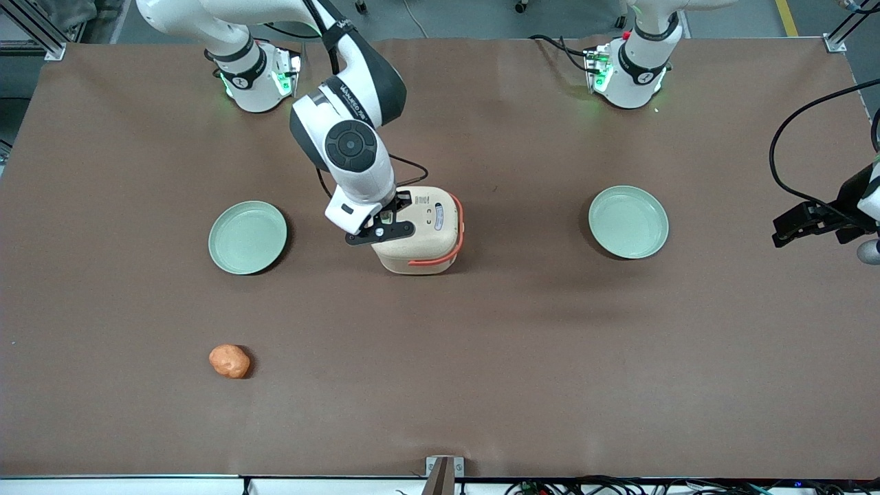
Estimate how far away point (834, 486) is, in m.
0.934
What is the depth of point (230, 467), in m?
0.969
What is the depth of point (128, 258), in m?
1.146
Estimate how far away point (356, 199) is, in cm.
69.9
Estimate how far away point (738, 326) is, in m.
1.058
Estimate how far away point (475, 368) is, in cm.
103.3
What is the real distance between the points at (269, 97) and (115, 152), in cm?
45.6
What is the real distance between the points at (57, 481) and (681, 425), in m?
1.350
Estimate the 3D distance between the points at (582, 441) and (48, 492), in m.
1.149
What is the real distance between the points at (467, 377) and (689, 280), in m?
0.590
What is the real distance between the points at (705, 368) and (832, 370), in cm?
28.0
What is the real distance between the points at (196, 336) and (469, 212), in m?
0.727
